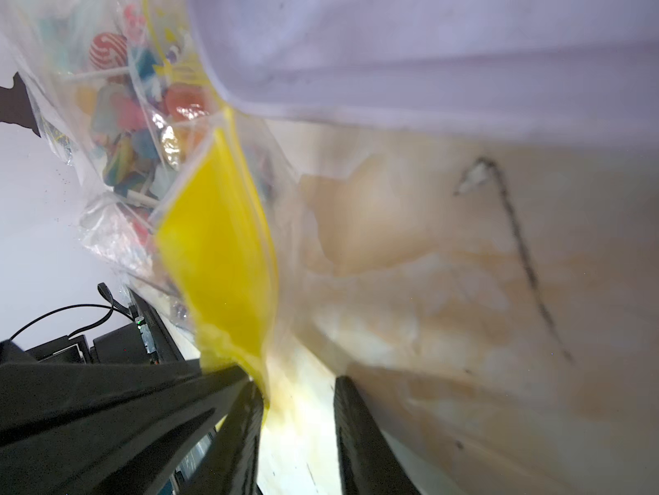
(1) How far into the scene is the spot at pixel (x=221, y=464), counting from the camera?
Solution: 61 mm
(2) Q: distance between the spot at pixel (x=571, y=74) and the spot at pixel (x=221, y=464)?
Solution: 90 mm
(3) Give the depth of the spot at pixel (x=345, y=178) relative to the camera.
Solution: 75 mm
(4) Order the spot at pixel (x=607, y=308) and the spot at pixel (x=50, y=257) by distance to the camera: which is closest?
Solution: The spot at pixel (x=607, y=308)
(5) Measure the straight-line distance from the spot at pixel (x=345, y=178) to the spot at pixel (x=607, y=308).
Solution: 54 mm
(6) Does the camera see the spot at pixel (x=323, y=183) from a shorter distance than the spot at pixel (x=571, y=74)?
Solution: No
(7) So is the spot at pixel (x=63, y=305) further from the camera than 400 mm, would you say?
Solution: Yes
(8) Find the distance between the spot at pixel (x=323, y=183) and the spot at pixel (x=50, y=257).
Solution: 654 mm
